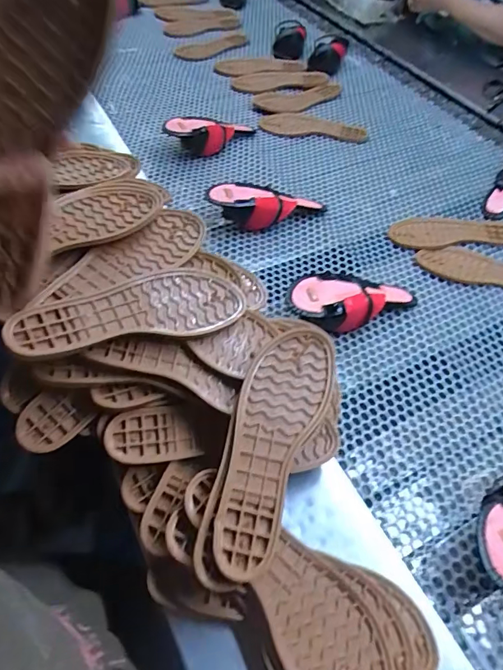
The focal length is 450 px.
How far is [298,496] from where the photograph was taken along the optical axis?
0.524 m

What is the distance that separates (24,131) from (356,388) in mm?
495

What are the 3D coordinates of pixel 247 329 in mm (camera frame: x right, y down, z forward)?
(-5, -7, 531)

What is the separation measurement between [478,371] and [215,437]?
0.405 metres

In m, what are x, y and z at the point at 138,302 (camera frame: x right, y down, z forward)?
(-0.125, -0.036, 0.491)

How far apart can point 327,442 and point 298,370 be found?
93 mm

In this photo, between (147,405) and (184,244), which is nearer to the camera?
(147,405)

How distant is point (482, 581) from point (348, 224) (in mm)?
601

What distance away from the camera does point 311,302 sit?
0.633 metres

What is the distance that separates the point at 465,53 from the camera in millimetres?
1206

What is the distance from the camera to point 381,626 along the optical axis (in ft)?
1.373

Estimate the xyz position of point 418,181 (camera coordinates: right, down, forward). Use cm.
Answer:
(35.0, -32.3, 93.6)

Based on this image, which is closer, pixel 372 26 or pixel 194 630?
pixel 194 630

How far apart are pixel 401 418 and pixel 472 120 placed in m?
0.821

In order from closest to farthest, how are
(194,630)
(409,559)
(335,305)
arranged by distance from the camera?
1. (194,630)
2. (409,559)
3. (335,305)

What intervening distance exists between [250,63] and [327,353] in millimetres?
1020

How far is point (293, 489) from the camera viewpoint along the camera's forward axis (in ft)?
1.752

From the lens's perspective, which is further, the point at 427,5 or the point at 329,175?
the point at 427,5

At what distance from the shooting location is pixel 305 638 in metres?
0.405

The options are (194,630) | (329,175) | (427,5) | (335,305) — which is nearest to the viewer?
(194,630)

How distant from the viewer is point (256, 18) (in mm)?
1274

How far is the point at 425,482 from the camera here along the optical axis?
558 mm

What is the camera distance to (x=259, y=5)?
4.237 ft
